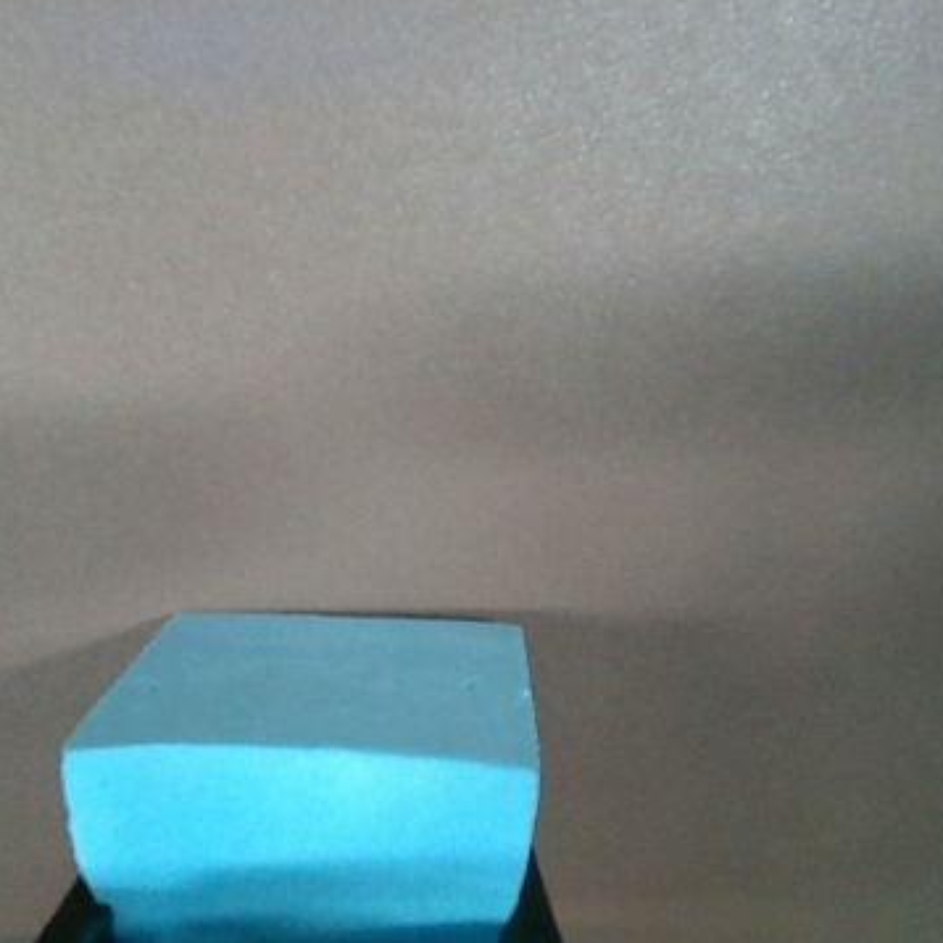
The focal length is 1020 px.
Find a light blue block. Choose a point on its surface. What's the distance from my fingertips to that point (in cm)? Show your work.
Where the fingertips would meet: pixel (315, 924), depth: about 16.4 cm
Light blue block: pixel (304, 788), depth: about 12.7 cm
Ahead = object depth - fingertip depth = 12.7 - 16.4 = -3.7 cm
Right of the fingertips: about 0.1 cm
Down from the fingertips: about -3.1 cm
Straight-line distance = sqrt(ahead^2 + right^2 + down^2) = sqrt((-3.7)^2 + 0.1^2 + (-3.1)^2) = 4.8 cm
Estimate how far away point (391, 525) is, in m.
0.180
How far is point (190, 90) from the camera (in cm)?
16.0
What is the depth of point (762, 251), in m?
0.174
